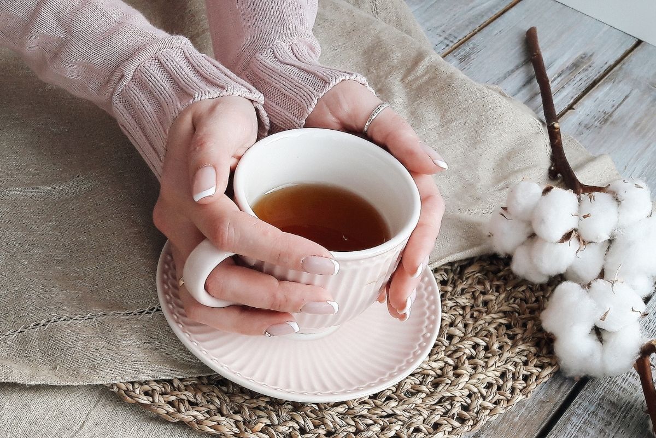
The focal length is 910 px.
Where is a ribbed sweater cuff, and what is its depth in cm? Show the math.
Position in the image: (173, 96)
Edges: (118, 121), (232, 73)
Apparent span = √((232 - 118)² + (121 - 73)²) = 124 px
Real span ≈ 6.7 cm
Depth = focal length × real span / apparent span = 910 × 6.7 / 124 = 49.2 cm
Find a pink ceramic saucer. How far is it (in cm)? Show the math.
Position in the image: (318, 359)
Edges: (180, 339), (428, 351)
Apparent span = √((428 - 180)² + (351 - 339)²) = 248 px
Real span ≈ 12.7 cm
Depth = focal length × real span / apparent span = 910 × 12.7 / 248 = 46.6 cm
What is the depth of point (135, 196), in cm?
54.3
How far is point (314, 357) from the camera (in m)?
0.47
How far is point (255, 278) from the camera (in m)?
0.43
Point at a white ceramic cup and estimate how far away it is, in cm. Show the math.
Position in the image: (334, 171)
Edges: (194, 297), (401, 165)
Apparent span = √((401 - 194)² + (297 - 165)²) = 246 px
Real span ≈ 12.3 cm
Depth = focal length × real span / apparent span = 910 × 12.3 / 246 = 45.5 cm
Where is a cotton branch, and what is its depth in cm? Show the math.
Position in the image: (554, 122)
Edges: (527, 30), (574, 192)
Apparent span = √((574 - 527)² + (192 - 30)²) = 169 px
Real span ≈ 11.8 cm
Depth = focal length × real span / apparent span = 910 × 11.8 / 169 = 63.5 cm
